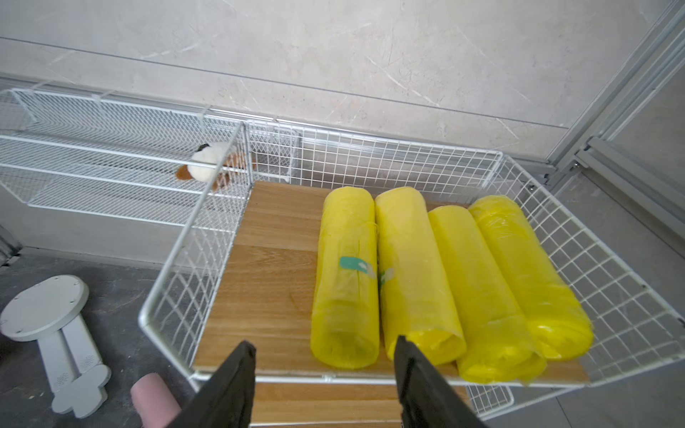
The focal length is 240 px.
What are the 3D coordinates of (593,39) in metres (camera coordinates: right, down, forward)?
(0.334, -0.206, 0.303)

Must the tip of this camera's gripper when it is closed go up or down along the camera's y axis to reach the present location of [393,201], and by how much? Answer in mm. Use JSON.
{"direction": "up", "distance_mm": 62}

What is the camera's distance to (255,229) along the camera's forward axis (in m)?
0.24

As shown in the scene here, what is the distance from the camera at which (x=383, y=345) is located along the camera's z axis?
0.568 ft

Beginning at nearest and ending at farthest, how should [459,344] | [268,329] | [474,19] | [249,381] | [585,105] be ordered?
[249,381] < [459,344] < [268,329] < [474,19] < [585,105]

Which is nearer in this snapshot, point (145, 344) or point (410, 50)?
point (410, 50)

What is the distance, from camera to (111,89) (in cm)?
36.8

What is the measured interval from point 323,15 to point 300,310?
0.32 m

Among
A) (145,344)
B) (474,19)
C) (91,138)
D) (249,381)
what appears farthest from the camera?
(145,344)

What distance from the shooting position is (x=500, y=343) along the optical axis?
0.14 meters

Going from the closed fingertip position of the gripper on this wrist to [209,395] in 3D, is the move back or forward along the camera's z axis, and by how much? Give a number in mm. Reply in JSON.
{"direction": "back", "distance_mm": 29}

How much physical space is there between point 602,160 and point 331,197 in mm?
405

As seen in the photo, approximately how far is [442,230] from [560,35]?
305 mm

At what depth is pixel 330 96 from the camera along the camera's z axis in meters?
0.36

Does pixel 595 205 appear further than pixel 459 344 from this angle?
Yes

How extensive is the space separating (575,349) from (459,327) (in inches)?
3.81

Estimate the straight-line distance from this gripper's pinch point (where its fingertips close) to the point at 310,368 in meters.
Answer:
0.08

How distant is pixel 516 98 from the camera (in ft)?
1.16

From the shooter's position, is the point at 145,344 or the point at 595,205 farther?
the point at 145,344

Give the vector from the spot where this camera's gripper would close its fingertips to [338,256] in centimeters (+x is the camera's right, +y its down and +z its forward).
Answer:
(0.6, -2.2, 7.6)

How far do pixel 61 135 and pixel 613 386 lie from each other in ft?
2.90

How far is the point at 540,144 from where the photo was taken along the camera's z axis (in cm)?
39.6

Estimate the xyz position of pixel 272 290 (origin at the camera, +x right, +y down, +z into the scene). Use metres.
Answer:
(-0.047, 0.058, 0.194)

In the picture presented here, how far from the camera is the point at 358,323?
14.3cm

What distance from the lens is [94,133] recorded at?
0.39m

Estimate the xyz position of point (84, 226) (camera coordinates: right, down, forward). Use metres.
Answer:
(-0.580, 0.027, 0.566)
